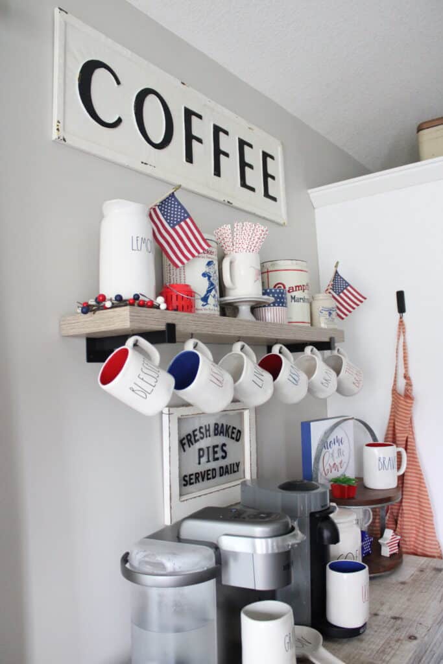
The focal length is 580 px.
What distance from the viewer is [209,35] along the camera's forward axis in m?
1.38

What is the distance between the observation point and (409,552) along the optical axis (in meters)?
1.66

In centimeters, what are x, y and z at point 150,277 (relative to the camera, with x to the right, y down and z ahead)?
(-13, -10, 105)

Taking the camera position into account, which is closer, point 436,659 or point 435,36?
point 436,659

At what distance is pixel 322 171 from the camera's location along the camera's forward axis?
6.35 feet

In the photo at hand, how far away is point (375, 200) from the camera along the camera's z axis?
1825 mm

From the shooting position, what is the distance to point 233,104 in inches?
60.4

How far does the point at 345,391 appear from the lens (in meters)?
1.61

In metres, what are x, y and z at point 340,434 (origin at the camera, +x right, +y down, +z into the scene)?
(0.34, 0.30, 1.68)

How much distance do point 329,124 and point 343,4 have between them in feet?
1.90

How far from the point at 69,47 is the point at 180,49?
14.6 inches

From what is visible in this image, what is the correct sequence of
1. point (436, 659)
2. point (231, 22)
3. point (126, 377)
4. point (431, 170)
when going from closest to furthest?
point (126, 377), point (436, 659), point (231, 22), point (431, 170)

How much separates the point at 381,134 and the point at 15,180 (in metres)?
1.39

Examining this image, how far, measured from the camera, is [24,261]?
3.23 ft

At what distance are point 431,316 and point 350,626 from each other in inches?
36.8

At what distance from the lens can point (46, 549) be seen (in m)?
0.97

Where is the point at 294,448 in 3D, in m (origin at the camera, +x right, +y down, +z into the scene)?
(0.21, 0.34, 1.67)

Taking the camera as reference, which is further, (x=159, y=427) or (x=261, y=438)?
(x=261, y=438)

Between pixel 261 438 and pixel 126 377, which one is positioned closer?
pixel 126 377

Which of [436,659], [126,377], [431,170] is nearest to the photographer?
[126,377]

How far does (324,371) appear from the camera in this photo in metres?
1.42

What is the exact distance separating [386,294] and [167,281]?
886 millimetres

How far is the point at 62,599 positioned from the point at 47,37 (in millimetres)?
999
